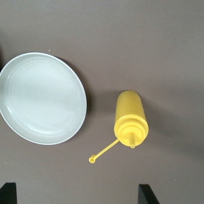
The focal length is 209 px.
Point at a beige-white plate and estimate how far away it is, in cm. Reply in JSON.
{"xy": [41, 98], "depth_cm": 44.6}
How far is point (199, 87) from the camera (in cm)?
38.4
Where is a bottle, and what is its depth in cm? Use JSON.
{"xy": [130, 118], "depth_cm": 28.8}
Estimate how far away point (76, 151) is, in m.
0.485
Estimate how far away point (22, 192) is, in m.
0.564
